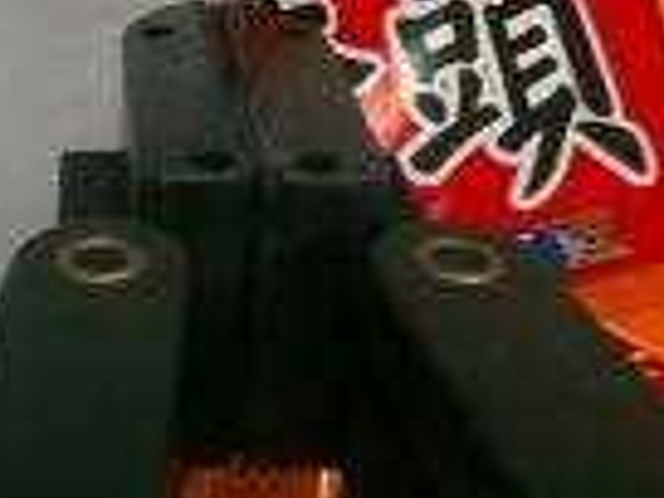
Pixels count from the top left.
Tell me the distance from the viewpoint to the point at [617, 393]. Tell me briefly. I'd say 0.068 m.
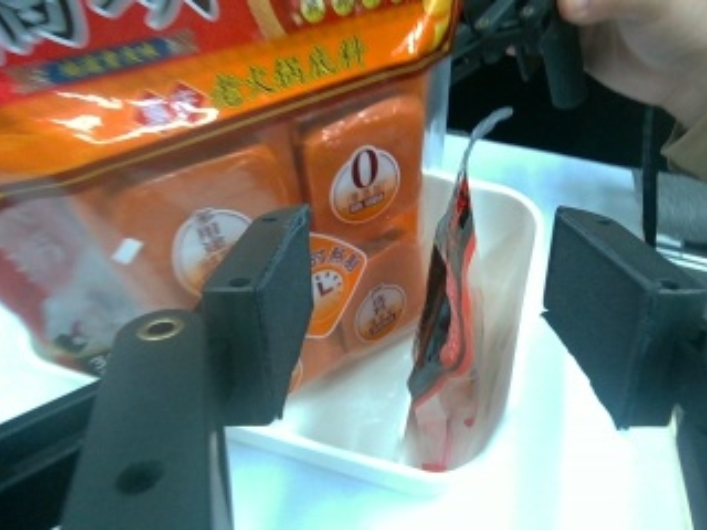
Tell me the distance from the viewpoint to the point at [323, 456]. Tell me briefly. I'd say 0.209 m.
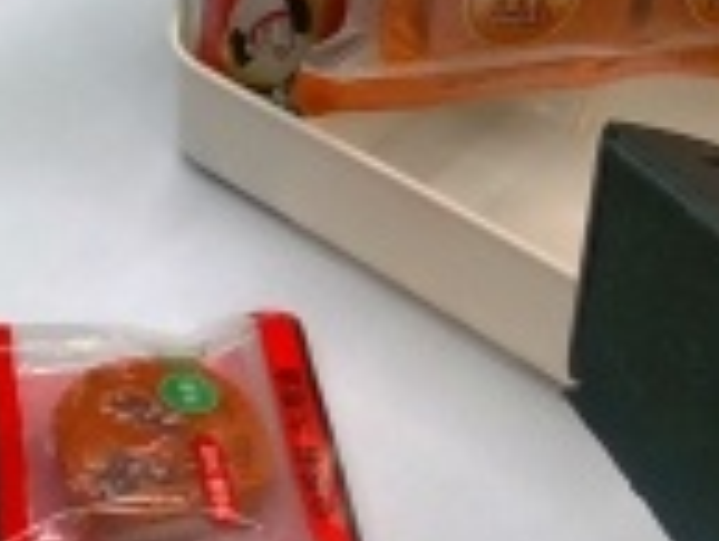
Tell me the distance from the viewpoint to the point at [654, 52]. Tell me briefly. I'd say 0.392 m.
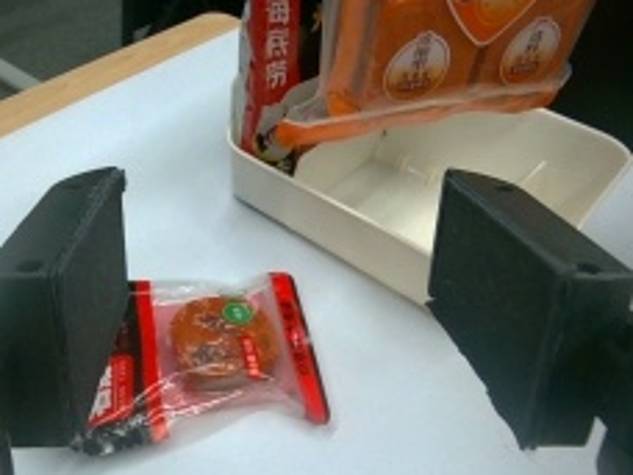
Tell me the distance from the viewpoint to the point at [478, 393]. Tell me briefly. I'd say 0.356 m.
